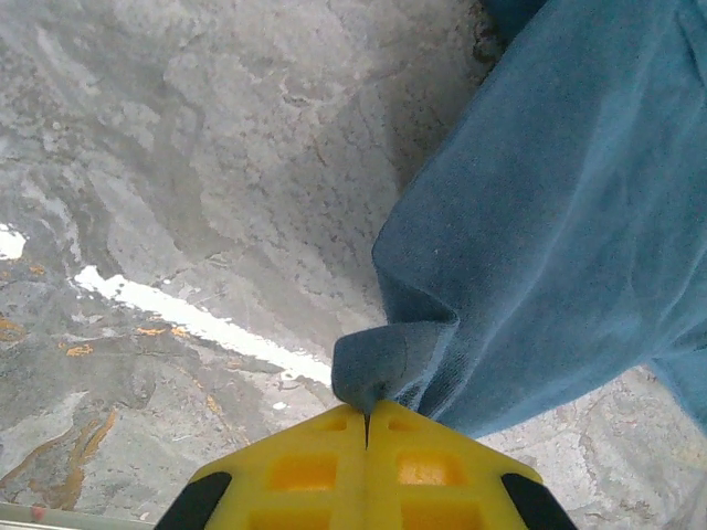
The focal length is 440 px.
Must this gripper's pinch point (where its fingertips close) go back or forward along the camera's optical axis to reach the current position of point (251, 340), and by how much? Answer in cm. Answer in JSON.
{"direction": "forward", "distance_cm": 5.8}

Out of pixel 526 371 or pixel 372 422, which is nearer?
pixel 372 422

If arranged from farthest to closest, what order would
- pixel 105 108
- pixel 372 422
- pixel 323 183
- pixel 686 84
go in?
pixel 686 84 → pixel 323 183 → pixel 105 108 → pixel 372 422

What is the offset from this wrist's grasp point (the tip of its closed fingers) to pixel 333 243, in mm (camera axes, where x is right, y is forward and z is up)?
(-10, 56, 43)

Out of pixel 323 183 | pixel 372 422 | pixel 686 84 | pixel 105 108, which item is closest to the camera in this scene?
pixel 372 422

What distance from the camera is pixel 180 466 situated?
16.0 cm

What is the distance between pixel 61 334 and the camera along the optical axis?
4.94 inches

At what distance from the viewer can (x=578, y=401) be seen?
0.824 feet

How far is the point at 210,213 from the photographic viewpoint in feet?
0.425

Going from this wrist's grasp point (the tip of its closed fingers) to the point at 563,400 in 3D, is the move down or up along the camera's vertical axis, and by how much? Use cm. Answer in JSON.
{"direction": "down", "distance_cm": 3.8}

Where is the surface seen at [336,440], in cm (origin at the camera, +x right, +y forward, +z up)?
(-0.4, 7.3, -3.0)

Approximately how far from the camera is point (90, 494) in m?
0.149

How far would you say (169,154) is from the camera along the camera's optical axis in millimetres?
119

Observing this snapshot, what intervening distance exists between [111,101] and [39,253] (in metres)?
0.045

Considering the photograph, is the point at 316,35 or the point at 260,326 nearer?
the point at 316,35

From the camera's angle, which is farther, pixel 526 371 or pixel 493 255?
pixel 526 371

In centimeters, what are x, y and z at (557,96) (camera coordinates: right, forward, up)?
(7.0, 15.2, 6.0)

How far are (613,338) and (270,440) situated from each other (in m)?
0.213

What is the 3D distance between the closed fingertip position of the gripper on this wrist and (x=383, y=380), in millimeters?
11

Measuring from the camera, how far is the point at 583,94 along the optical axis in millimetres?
156

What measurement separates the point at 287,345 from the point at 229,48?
0.320ft

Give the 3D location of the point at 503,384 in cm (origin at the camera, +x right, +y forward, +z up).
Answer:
(6.7, 20.1, -5.6)

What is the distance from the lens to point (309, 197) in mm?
140

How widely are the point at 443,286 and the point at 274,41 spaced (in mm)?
91

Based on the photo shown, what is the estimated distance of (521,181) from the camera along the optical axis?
0.506 feet

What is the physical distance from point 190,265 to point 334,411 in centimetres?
7.3
